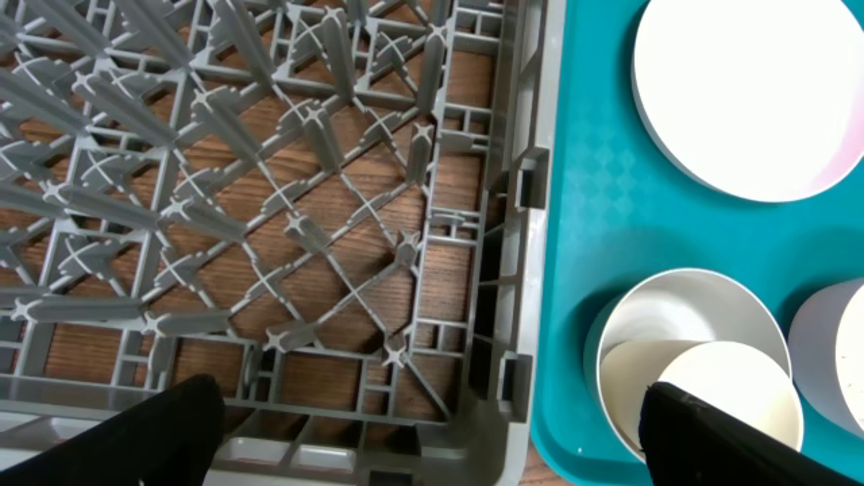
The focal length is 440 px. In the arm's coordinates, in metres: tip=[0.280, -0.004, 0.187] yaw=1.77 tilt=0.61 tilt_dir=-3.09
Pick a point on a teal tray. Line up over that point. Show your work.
Teal tray: pixel (640, 223)
Where the gripper would land: (403, 340)
Offset right in the image ~ 0.166 m
Offset up in the image ~ 0.081 m
Image right, in the arm's axes = (cos(yaw), sin(yaw)) = (cos(1.77), sin(1.77)) = (-0.198, 0.980)
Image up, in the arm's axes = (-sin(yaw), cos(yaw)) = (-0.980, -0.198)
Move = offset right * image right + offset up * image up = 0.166 * (-0.198, 0.980) + 0.081 * (-0.980, -0.198) = (-0.112, 0.147) m
Target = tip + move = (0.280, -0.004) + (-0.112, 0.147) = (0.168, 0.143) m
Distance to move = sqrt((-0.112)**2 + 0.147**2) = 0.185 m
Lined up to begin with (within 0.02 m)? 0.185 >= 0.02, so no
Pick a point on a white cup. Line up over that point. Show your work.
White cup: pixel (724, 371)
Where the gripper would land: (403, 340)
Offset right in the image ~ 0.151 m
Offset up in the image ~ -0.009 m
Image right, in the arm's axes = (cos(yaw), sin(yaw)) = (cos(1.77), sin(1.77)) = (-0.198, 0.980)
Image up, in the arm's axes = (-sin(yaw), cos(yaw)) = (-0.980, -0.198)
Move = offset right * image right + offset up * image up = 0.151 * (-0.198, 0.980) + (-0.009) * (-0.980, -0.198) = (-0.021, 0.150) m
Target = tip + move = (0.280, -0.004) + (-0.021, 0.150) = (0.259, 0.146) m
Distance to move = sqrt((-0.021)**2 + 0.150**2) = 0.151 m
Lined up to begin with (within 0.02 m)? 0.151 >= 0.02, so no
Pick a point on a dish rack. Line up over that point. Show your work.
Dish rack: pixel (137, 76)
Where the gripper would land: (403, 340)
Offset right in the image ~ -0.169 m
Offset up in the image ~ 0.162 m
Image right, in the arm's axes = (cos(yaw), sin(yaw)) = (cos(1.77), sin(1.77)) = (-0.198, 0.980)
Image up, in the arm's axes = (-sin(yaw), cos(yaw)) = (-0.980, -0.198)
Move = offset right * image right + offset up * image up = -0.169 * (-0.198, 0.980) + 0.162 * (-0.980, -0.198) = (-0.125, -0.198) m
Target = tip + move = (0.280, -0.004) + (-0.125, -0.198) = (0.155, -0.202) m
Distance to move = sqrt((-0.125)**2 + (-0.198)**2) = 0.234 m
Lined up to begin with (within 0.02 m)? 0.234 >= 0.02, so no
